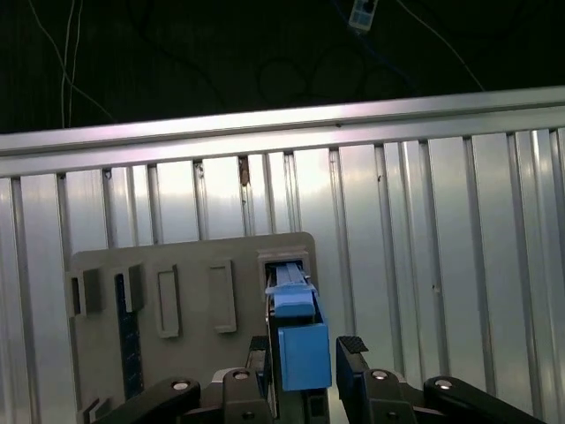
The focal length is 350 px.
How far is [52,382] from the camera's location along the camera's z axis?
298 mm

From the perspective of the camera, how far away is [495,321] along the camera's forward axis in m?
0.307

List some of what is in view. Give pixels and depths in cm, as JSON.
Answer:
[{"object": "disk", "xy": [292, 305], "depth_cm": 14.6}, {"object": "ribbed metal table", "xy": [425, 247], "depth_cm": 30.7}, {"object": "grey holder", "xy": [190, 256], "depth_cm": 29.3}]

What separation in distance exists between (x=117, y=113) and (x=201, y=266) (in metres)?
1.021

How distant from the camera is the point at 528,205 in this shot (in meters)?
0.309

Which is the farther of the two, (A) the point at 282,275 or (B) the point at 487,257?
(B) the point at 487,257

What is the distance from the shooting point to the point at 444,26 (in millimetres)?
1137

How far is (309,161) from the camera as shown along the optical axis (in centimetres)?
30.6

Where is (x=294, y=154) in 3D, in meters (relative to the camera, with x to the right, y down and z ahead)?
(0.012, -0.055, 0.307)

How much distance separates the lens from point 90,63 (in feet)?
3.694

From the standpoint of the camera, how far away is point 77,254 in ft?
0.963

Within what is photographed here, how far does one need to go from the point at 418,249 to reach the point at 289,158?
0.139 metres

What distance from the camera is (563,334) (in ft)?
1.008

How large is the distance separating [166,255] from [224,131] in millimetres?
118

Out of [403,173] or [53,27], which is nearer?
[403,173]

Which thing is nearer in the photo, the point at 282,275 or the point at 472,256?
the point at 282,275

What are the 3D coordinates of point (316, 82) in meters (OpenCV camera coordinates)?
(0.114, -0.434, 1.126)

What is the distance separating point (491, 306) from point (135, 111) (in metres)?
1.128
